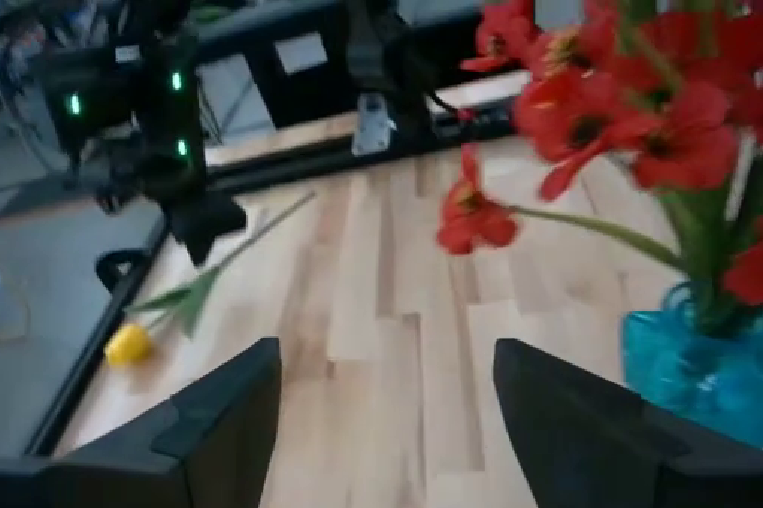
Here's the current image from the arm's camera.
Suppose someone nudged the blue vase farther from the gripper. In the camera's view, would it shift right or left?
right
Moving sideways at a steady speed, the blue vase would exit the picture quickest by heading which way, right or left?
right
